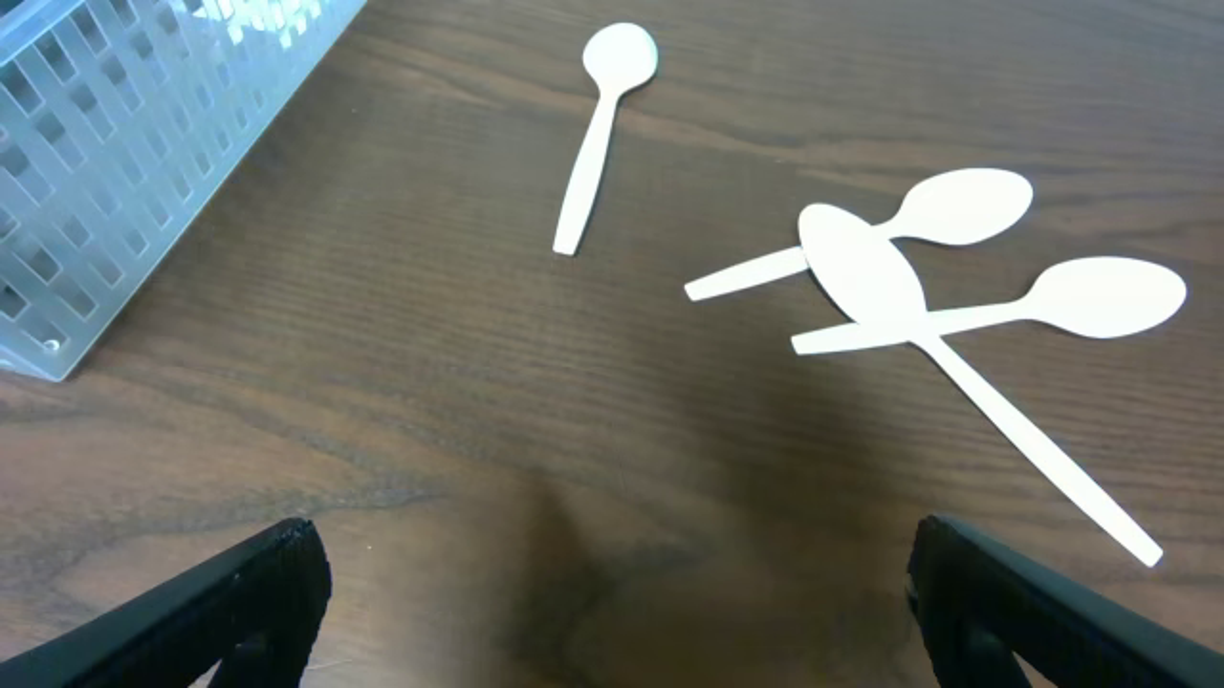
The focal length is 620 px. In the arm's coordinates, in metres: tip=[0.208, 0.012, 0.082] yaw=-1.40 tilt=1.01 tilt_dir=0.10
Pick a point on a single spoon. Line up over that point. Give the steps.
Single spoon: pixel (597, 132)
Going straight down, the gripper lands at: (572, 649)
Error right in the image ≈ 0.004 m
Error up in the image ≈ 0.213 m
Image right, in the arm's axes = (cos(yaw), sin(yaw)) = (cos(-1.40), sin(-1.40)) = (0.170, -0.985)
Image up, in the arm's axes = (-sin(yaw), cos(yaw)) = (0.985, 0.170)
Move = error right × image right + error up × image up = 0.004 × (0.170, -0.985) + 0.213 × (0.985, 0.170) = (0.210, 0.032) m
New position = tip + move = (0.208, 0.012) + (0.210, 0.032) = (0.418, 0.044) m
Length of the move = √(0.210² + 0.032²) = 0.212 m
Lined up before the move (within 0.02 m)? 0.212 ≥ 0.02, so no
